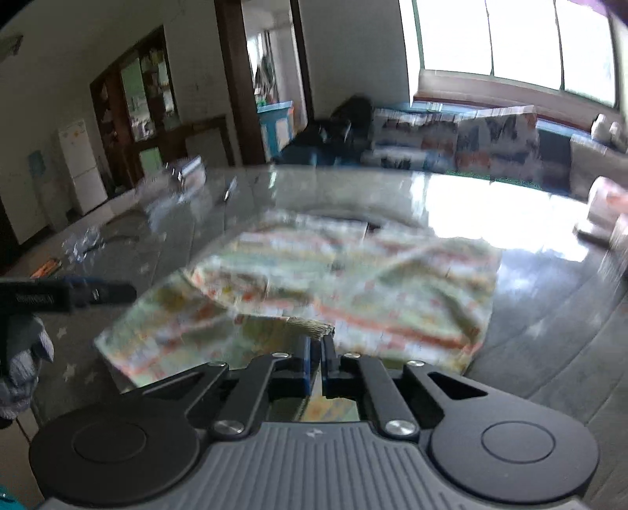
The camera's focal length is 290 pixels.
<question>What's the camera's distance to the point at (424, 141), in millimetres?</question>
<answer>about 1652 millimetres</answer>
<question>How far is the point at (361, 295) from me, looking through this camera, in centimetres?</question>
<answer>about 28.2 centimetres</answer>
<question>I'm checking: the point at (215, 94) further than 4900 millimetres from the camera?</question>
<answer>no</answer>
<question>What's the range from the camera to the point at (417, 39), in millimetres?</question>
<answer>about 1942 millimetres</answer>
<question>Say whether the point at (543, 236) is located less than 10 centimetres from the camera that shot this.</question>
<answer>no</answer>
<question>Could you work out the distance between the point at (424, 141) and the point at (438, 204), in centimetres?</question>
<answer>about 150.5 centimetres</answer>
